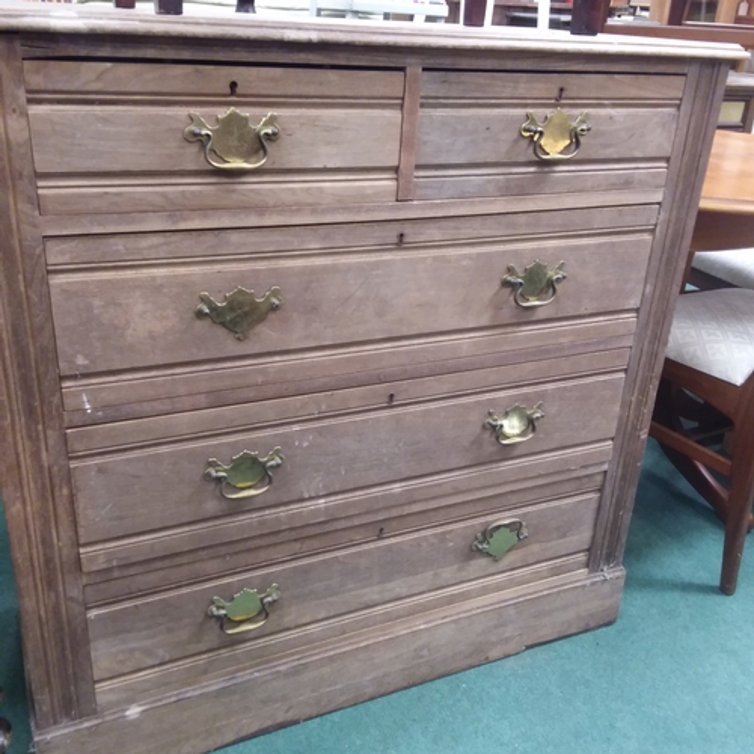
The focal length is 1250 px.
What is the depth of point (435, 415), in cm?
187.7
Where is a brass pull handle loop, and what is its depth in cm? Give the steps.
Location: (234, 139)
Edge pixels: (184, 136), (275, 140)
Size in the image = sqrt((275 - 184)**2 + (140 - 136)**2) = 91 px
True size ~ 11.4 cm
Depth = focal length * true size / size in the image = 1250 * 11.4 / 91 = 156.6 cm
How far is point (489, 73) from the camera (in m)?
1.691
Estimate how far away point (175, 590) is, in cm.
179.0
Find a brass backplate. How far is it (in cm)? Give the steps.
Location: (240, 309)
Edge pixels: (196, 314), (282, 303)
Size in the image = sqrt((282 - 196)**2 + (314 - 303)**2) = 87 px
True size ~ 11.5 cm
Depth = focal length * true size / size in the image = 1250 * 11.5 / 87 = 165.2 cm
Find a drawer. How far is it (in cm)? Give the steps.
Location: (326, 299)
Edge pixels: (55, 326), (643, 267)
Size in the image = sqrt((643 - 55)**2 + (326 - 267)**2) = 591 px
True size ~ 81.0 cm
Depth = focal length * true size / size in the image = 1250 * 81.0 / 591 = 171.3 cm
